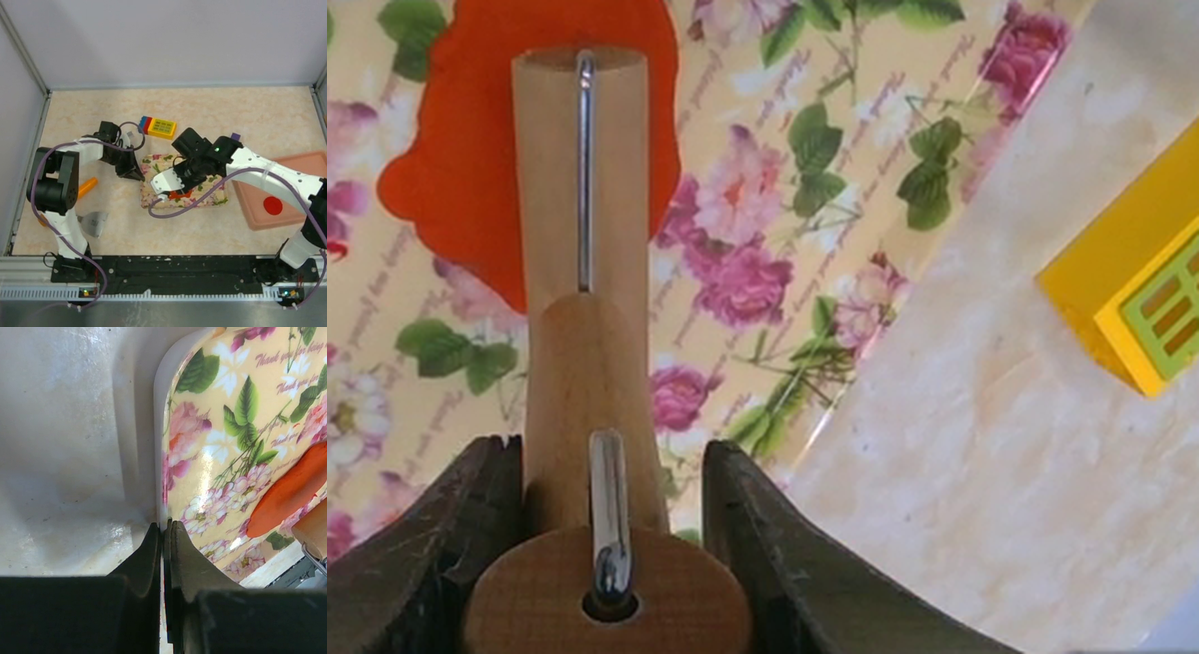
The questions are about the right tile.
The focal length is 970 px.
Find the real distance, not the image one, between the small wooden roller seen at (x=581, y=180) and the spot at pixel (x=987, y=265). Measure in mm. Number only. 227
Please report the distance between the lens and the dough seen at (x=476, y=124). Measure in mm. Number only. 243
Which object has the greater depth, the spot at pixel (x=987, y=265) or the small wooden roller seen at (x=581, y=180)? spot at pixel (x=987, y=265)
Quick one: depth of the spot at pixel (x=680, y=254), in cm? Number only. 29.6
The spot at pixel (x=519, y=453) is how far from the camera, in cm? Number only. 14.2
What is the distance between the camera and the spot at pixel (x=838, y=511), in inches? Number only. 15.8
